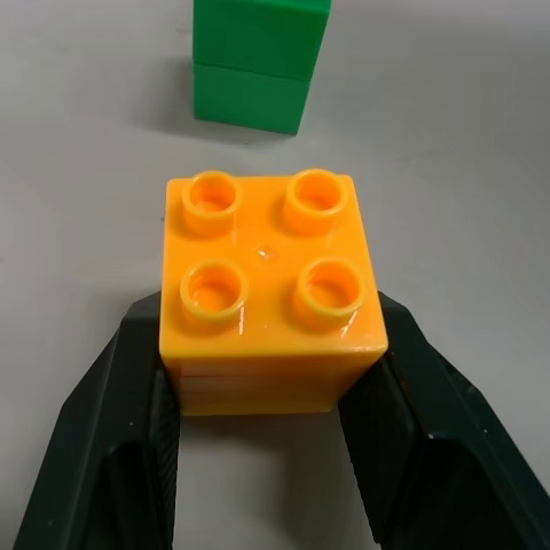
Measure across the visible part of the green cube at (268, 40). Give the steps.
Actual size ≈ 3.2 cm
Opposite edges: (194, 40), (321, 40)
Size in pixels = 321 - 194 = 127 px
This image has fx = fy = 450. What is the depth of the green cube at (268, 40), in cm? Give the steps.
Depth = focal length * actual size / size in pixels = 450 * 3.2 / 127 = 11.3 cm
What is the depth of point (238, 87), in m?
0.126
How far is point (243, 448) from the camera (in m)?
0.090
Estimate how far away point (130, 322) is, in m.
0.079
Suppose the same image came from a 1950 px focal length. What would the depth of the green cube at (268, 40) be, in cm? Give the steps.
Depth = focal length * actual size / size in pixels = 1950 * 3.2 / 127 = 49.1 cm
